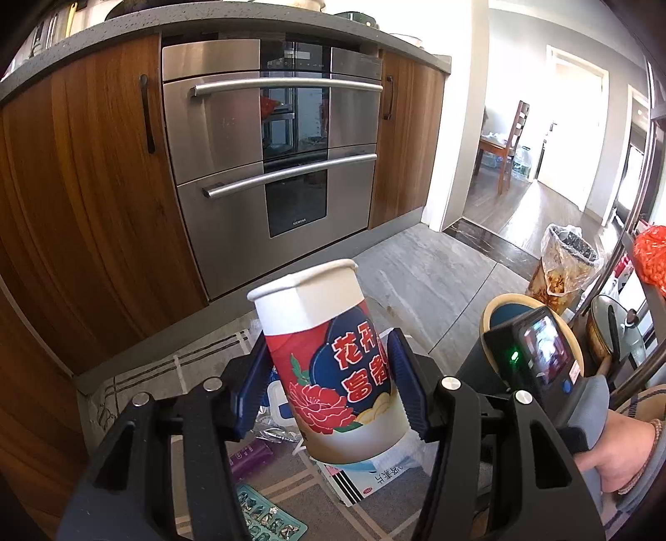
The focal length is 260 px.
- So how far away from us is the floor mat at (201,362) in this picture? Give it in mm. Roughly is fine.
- 346mm.
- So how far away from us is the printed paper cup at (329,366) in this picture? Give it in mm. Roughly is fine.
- 79mm.
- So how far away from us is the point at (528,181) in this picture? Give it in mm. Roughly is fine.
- 2321mm.
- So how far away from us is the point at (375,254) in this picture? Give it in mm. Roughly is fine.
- 971mm.
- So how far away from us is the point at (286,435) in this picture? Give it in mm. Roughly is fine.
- 259mm.
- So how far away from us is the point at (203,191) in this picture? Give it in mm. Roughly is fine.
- 455mm.
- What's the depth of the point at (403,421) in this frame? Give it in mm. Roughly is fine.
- 91mm.
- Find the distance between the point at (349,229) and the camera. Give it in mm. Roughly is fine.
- 847mm.
